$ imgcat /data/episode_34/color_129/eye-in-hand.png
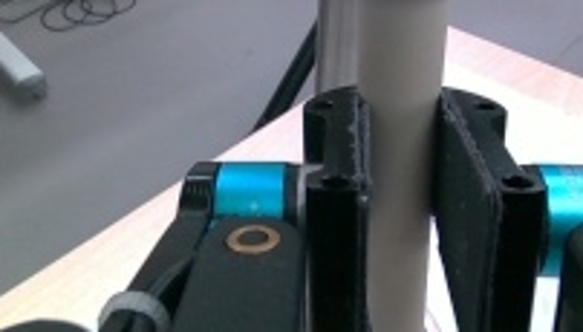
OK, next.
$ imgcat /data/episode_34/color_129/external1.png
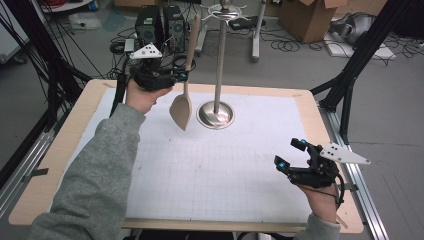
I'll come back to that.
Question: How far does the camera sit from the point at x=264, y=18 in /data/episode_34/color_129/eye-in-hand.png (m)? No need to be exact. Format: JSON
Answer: {"answer_m": 2.0}

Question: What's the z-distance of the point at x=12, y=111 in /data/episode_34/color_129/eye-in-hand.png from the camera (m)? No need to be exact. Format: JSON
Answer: {"answer_m": 1.6}

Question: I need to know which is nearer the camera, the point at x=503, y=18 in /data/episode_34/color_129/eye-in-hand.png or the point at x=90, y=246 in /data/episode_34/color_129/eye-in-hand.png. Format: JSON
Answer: {"answer": "point at x=90, y=246 in /data/episode_34/color_129/eye-in-hand.png"}

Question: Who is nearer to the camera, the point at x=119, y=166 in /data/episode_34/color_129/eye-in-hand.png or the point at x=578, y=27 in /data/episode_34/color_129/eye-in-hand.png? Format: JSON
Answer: {"answer": "point at x=119, y=166 in /data/episode_34/color_129/eye-in-hand.png"}

